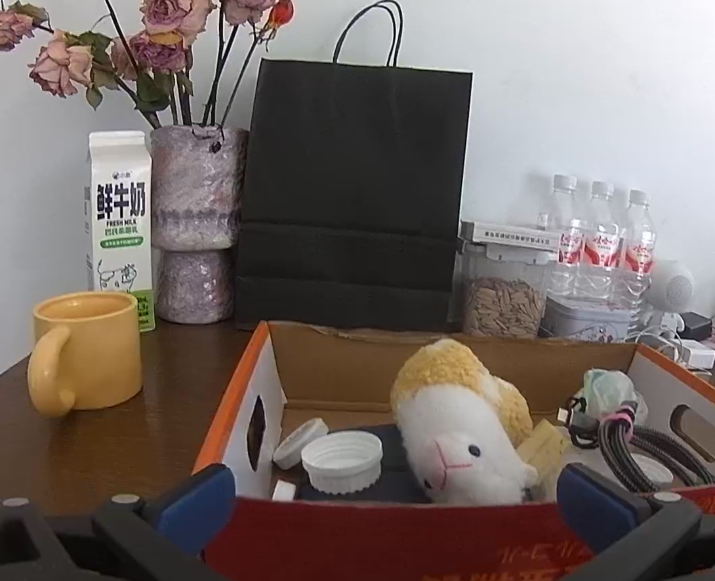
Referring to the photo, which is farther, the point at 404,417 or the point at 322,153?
the point at 322,153

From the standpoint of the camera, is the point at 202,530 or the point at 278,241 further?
the point at 278,241

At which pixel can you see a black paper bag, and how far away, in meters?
(353, 196), 0.579 meters

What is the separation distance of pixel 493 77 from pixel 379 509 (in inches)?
25.29

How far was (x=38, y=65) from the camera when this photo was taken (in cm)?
41.5

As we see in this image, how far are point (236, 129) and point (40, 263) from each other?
40.5cm

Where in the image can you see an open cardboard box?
(468, 555)

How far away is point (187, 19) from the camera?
452mm

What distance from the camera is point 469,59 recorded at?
647mm

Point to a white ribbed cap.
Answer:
(341, 464)

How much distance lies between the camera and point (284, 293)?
0.597 meters

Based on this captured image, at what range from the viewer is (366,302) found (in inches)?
23.49

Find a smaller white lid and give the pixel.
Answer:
(300, 434)

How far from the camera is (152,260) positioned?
613mm

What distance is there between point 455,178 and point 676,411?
1.146 ft

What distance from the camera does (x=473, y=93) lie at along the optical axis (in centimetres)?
65.7

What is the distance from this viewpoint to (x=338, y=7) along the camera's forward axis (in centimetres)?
63.0

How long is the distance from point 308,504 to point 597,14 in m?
0.778

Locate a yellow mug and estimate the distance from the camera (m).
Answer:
[85, 352], 0.350 m

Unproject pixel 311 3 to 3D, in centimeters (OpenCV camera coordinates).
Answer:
(-7.1, -40.3, 62.8)

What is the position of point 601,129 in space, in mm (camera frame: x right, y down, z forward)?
(354, -248, 664)

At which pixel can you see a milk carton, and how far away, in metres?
[120,223], 0.524 metres
